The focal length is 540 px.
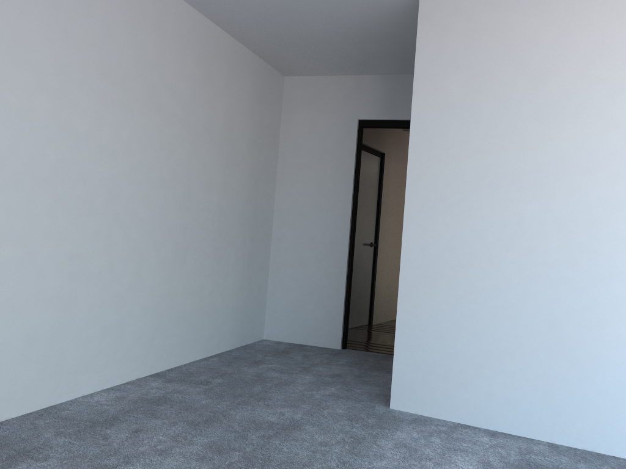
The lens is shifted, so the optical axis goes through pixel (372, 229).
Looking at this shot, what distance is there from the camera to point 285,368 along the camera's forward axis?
3.97 meters

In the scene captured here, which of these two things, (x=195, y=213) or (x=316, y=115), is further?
(x=316, y=115)

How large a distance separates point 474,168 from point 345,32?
1616mm

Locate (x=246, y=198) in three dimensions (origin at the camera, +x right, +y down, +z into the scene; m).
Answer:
(-1.07, -0.26, 4.58)

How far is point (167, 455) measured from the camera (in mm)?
2273

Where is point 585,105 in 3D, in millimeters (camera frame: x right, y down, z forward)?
(1122, -650, 2820)

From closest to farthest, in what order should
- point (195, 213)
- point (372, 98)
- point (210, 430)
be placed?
point (210, 430)
point (195, 213)
point (372, 98)

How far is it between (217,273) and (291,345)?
3.49 feet

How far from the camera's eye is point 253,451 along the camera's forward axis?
239cm

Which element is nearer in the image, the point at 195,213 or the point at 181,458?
the point at 181,458

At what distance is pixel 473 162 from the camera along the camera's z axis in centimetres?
306

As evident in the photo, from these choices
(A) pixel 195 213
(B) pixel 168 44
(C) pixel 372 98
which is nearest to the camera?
(B) pixel 168 44

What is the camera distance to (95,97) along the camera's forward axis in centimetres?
294

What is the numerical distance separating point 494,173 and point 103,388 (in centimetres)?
257

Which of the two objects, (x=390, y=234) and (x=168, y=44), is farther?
(x=390, y=234)

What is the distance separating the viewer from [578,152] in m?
2.82

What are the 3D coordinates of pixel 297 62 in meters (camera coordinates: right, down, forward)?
(-0.65, -1.46, 4.70)

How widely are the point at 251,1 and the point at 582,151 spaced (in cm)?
231

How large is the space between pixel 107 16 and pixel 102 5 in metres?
0.06

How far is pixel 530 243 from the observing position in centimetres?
290

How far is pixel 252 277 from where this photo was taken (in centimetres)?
477

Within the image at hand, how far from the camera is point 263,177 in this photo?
15.9 feet

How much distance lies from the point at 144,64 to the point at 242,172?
53.0 inches
